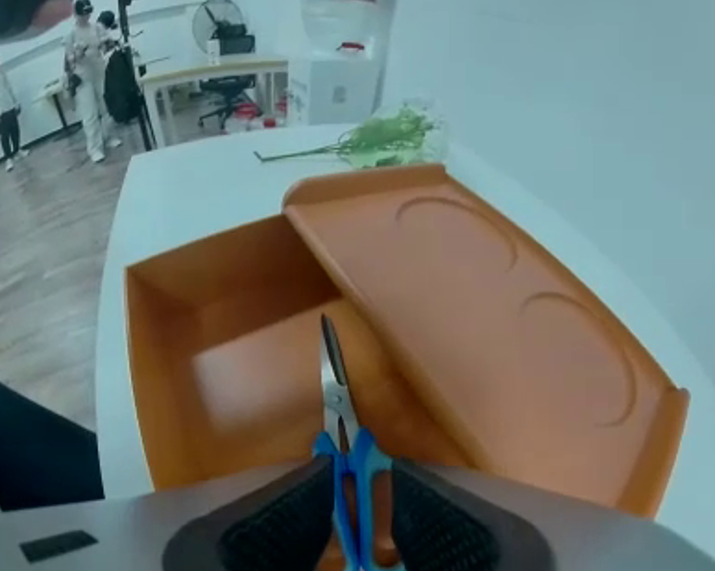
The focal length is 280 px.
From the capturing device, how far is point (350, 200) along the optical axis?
19.1cm

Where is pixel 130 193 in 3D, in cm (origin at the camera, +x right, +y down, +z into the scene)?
(-29.1, -12.6, 30.0)

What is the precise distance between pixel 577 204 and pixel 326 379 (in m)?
0.648

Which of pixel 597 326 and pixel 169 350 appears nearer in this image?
pixel 597 326

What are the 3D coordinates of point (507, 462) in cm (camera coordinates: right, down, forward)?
(5.9, 6.8, 8.8)

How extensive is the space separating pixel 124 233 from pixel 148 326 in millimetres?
179

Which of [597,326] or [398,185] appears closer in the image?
[597,326]

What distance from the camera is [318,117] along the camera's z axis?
1013 mm

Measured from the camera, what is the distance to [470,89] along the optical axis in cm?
66.8

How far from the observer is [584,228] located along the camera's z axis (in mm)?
505

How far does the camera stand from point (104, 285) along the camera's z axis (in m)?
0.200

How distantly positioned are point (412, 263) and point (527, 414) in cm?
9.7

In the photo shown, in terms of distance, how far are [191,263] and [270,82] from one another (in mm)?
2240

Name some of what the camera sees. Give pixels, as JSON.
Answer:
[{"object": "scissors", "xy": [340, 451]}]

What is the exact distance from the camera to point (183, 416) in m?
0.138

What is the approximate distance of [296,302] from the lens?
8.12 inches

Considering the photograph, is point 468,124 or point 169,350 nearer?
point 169,350

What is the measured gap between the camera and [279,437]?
140 millimetres
